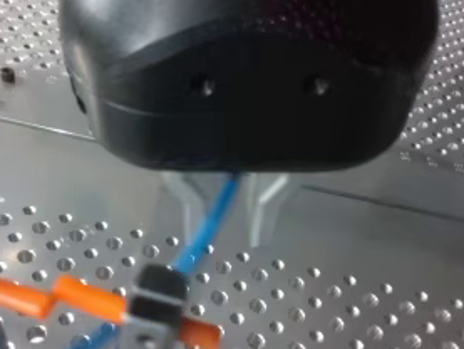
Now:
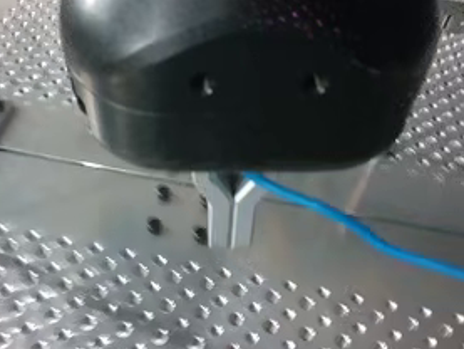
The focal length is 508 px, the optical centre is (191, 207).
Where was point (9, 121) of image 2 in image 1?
out of view
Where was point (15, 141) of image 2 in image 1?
out of view
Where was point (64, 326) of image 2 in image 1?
out of view
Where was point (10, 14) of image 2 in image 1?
out of view
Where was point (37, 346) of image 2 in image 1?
out of view
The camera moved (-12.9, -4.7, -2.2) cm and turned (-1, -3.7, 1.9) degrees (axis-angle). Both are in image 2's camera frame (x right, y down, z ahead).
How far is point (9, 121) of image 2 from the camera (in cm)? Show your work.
Match in image 1: out of view, so can't triangulate
Estimated depth ≈ 38.6 cm
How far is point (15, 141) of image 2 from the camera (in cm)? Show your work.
Match in image 1: out of view, so can't triangulate
Estimated depth ≈ 37.1 cm
